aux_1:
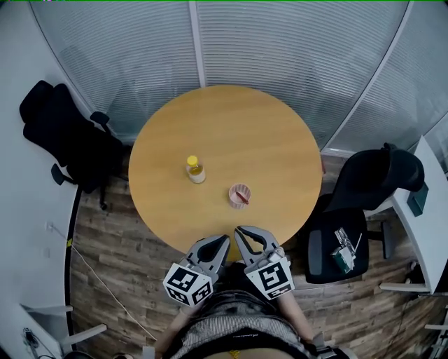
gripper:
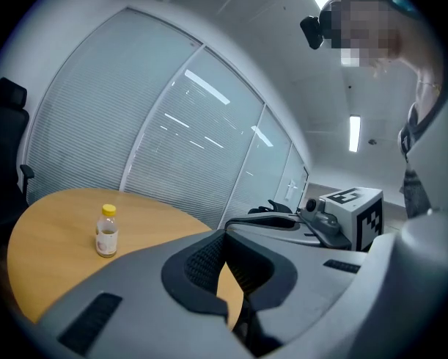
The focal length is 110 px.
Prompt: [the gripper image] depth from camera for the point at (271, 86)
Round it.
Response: 1.4m

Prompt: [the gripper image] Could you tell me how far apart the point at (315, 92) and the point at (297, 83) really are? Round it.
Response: 0.4m

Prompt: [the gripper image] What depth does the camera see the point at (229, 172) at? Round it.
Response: 1.3m

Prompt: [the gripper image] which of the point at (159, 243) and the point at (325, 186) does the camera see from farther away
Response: The point at (325, 186)

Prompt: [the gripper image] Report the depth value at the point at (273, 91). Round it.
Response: 1.5m

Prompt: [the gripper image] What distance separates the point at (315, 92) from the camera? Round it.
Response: 1.5m

